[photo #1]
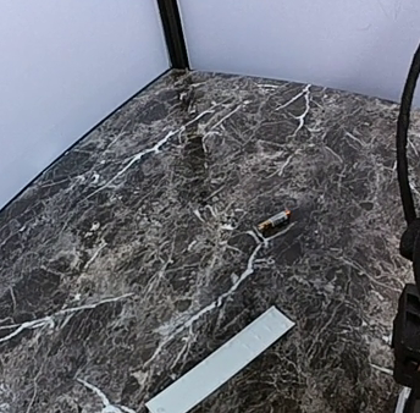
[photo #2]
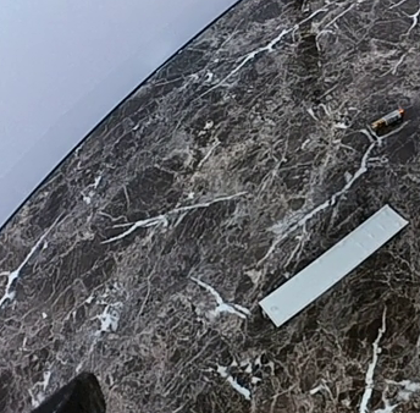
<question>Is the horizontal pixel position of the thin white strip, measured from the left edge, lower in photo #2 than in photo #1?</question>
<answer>no</answer>
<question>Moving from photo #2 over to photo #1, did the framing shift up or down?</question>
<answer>up</answer>
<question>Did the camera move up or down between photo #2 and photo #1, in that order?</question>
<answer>up</answer>
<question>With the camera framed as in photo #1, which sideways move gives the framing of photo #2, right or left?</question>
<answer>left</answer>
